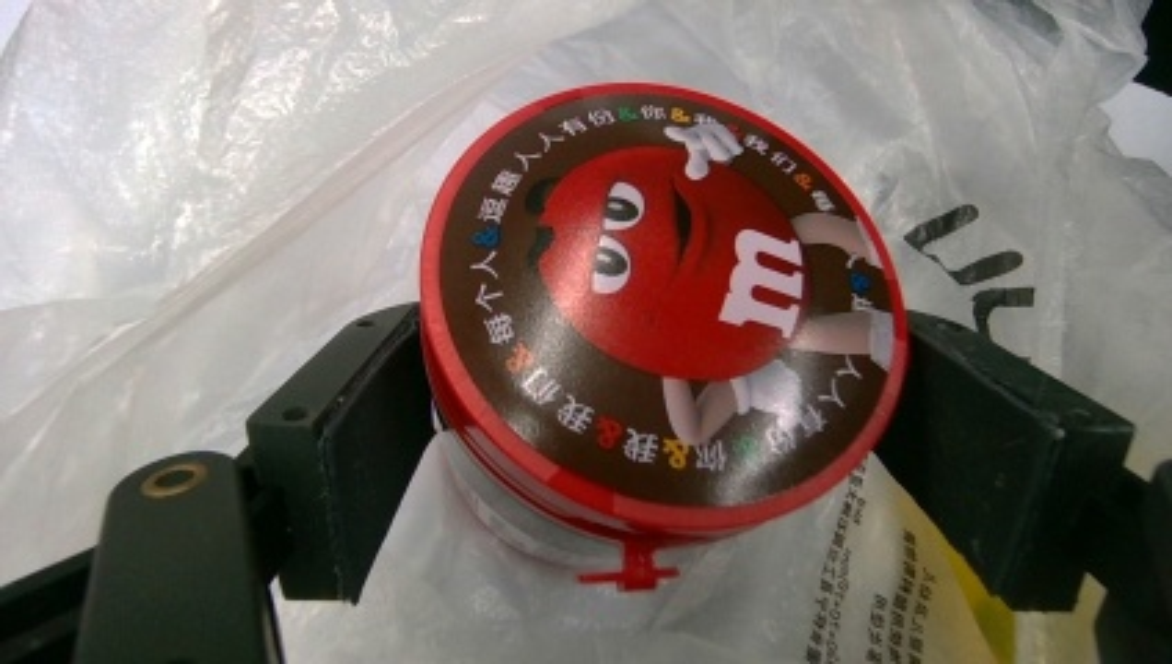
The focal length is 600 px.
1. Please check if the red cartoon lid's width goes beyond 2 cm.
(A) No
(B) Yes
B
2. Checking: how far is the red cartoon lid from my camera right now?
(A) 13.6 cm
(B) 7.1 cm
(C) 25.8 cm
B
